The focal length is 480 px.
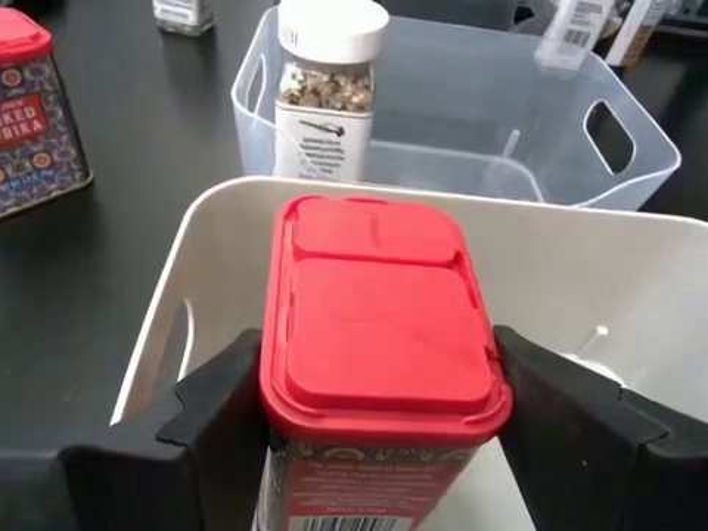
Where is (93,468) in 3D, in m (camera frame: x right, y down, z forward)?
(-0.022, 0.017, 0.038)

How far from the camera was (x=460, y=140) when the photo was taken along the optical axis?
1.101 ft

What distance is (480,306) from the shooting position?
102mm

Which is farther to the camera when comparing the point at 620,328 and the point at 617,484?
the point at 620,328

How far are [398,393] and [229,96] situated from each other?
0.327m

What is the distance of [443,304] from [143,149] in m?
0.260

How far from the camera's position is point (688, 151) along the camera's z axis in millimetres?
394

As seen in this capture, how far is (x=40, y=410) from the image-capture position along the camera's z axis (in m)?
0.172

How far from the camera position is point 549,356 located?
8.8cm

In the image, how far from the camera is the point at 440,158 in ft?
1.097

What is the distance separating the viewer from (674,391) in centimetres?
19.5

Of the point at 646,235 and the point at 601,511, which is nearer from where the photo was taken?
the point at 601,511

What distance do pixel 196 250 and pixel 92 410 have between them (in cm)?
8.5

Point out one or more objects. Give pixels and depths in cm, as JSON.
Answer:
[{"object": "red box", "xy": [382, 319], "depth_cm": 9.3}]

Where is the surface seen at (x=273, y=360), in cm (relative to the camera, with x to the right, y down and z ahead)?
(-1.5, 1.8, 8.7)

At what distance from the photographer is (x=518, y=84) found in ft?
1.013

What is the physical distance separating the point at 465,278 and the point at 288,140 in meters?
0.116

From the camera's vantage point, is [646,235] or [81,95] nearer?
[646,235]
